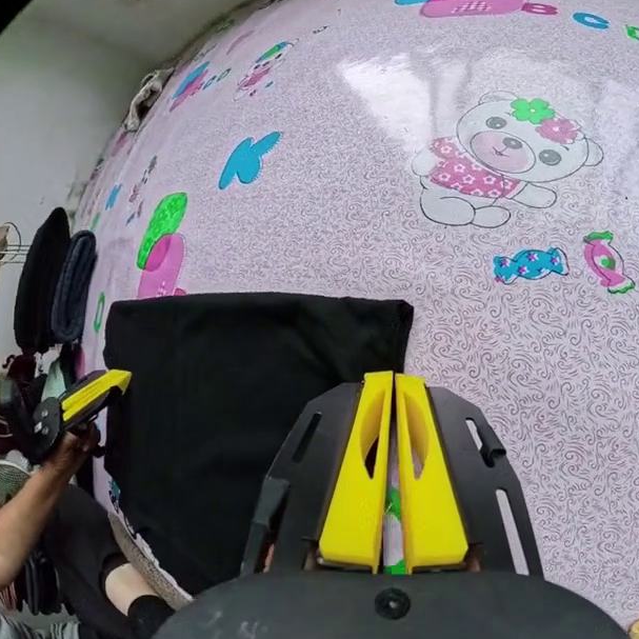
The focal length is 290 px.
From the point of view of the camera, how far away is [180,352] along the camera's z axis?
21.14 inches

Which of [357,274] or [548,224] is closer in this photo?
[548,224]

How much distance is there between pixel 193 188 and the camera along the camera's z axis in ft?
2.233

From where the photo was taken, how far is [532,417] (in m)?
0.221

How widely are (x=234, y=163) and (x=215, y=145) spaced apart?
0.504 ft

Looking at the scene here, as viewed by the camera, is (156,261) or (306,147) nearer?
(306,147)

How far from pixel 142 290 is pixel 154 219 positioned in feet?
0.688

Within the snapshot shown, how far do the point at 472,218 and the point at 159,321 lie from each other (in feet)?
1.964

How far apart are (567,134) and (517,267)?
0.201m

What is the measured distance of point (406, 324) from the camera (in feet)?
1.022

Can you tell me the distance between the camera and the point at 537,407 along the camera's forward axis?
0.220m

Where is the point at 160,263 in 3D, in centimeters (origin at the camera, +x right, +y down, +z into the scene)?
(-39.0, -14.4, 69.5)

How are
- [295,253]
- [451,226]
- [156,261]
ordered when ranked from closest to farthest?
[451,226] → [295,253] → [156,261]

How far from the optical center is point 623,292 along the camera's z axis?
18.8cm

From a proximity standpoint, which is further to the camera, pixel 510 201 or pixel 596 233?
pixel 510 201

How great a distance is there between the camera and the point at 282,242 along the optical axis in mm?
451

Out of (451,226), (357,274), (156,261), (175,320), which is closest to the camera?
(451,226)

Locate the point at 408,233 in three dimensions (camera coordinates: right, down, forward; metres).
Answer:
(0.100, -0.103, 0.334)

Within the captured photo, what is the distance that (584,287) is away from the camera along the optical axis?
0.212m

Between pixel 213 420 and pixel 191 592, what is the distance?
455mm

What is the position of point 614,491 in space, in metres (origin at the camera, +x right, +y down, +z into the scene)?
(0.279, 0.157, 0.156)

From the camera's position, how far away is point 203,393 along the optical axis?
48.1cm

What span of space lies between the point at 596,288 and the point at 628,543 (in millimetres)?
278
